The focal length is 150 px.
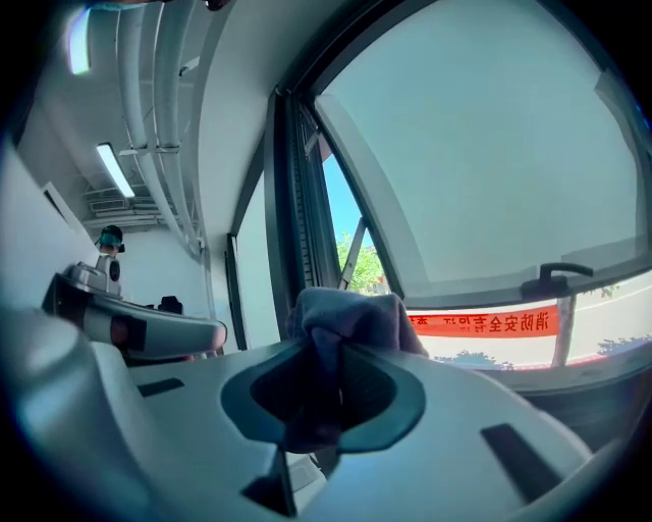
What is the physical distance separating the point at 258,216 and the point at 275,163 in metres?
0.704

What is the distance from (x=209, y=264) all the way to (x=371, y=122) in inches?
105.28

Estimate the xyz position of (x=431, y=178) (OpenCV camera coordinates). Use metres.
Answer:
(0.243, -0.192, 0.293)

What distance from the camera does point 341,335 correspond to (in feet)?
0.317

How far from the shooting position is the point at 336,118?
1.239 ft

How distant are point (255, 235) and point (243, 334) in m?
1.237

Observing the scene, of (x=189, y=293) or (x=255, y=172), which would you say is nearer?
(x=255, y=172)

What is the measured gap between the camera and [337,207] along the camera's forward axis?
1.364ft

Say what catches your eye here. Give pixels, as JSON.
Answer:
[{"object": "cloth", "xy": [347, 312]}]

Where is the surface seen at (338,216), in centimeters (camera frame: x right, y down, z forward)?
(3.2, -12.3, 41.4)

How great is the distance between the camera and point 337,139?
394mm

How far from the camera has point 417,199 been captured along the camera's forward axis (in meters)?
0.335

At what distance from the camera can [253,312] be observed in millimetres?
1264

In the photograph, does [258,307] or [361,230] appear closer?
[361,230]

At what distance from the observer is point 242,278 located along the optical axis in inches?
55.63

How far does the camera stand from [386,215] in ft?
1.328

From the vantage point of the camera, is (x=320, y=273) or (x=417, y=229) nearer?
(x=320, y=273)

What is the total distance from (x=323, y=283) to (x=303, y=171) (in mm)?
239
